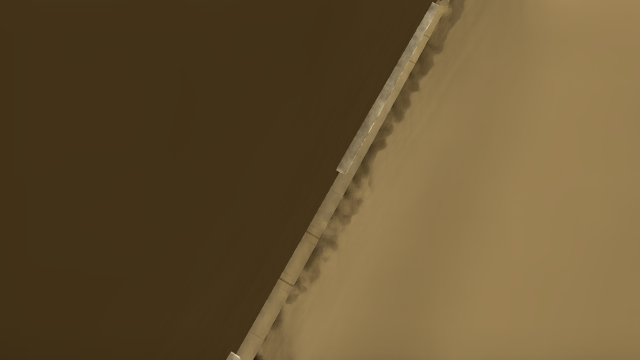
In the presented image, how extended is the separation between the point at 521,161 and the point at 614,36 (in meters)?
0.040

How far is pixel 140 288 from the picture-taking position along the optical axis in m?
0.185

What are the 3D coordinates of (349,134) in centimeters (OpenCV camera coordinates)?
(11.9, -18.4, 126.1)

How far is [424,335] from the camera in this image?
9.7 cm

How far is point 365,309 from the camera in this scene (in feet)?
0.573

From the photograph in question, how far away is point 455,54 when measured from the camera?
399 mm

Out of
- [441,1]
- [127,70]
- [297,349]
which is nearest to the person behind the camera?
[127,70]

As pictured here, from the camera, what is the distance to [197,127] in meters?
0.151

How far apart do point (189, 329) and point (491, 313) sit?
15.03 inches

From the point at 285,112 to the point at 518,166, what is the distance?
208 mm

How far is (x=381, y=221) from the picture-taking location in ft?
0.892

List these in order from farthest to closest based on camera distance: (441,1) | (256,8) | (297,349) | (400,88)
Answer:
(441,1), (400,88), (297,349), (256,8)

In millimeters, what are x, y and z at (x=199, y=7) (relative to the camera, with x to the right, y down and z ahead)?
(-43, -61, 111)

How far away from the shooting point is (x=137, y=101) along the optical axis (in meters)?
0.107

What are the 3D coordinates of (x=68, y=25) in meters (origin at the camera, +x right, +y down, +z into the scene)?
(-0.060, -0.037, 0.074)

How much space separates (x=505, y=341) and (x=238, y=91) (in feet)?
0.521

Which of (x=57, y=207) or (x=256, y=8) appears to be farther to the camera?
(x=256, y=8)

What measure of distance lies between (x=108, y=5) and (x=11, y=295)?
95 millimetres

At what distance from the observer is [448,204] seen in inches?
5.42

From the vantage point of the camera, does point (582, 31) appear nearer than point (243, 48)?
Yes

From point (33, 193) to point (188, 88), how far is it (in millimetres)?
64

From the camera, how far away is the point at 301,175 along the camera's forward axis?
1.892 feet
